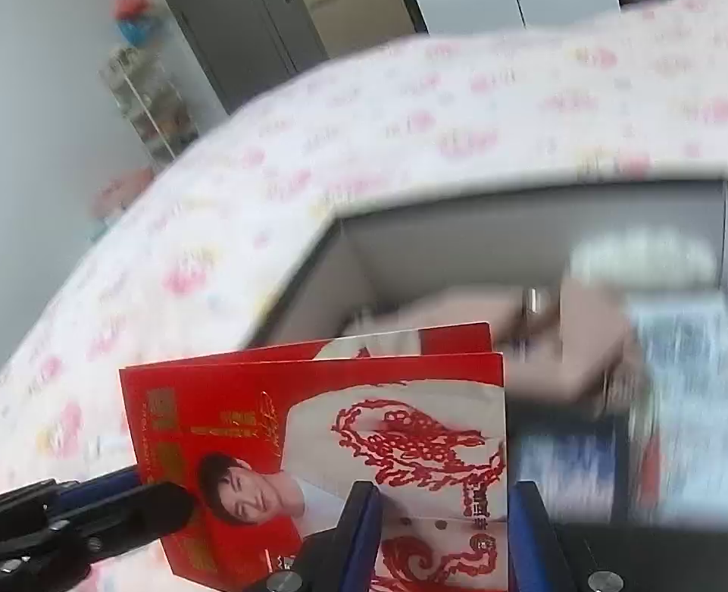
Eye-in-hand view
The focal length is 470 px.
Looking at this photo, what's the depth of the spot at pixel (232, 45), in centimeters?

Roughly 245.9 cm from the viewpoint.

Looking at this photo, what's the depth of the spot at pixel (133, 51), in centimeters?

Roughly 214.4 cm from the viewpoint.

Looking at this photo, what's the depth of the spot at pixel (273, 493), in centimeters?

Roughly 13.3 cm from the viewpoint.

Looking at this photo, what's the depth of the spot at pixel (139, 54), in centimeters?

Roughly 216.8 cm from the viewpoint.

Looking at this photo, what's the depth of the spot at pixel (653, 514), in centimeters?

Roughly 15.7 cm from the viewpoint.

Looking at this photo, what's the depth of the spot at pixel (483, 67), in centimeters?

Roughly 80.3 cm from the viewpoint.

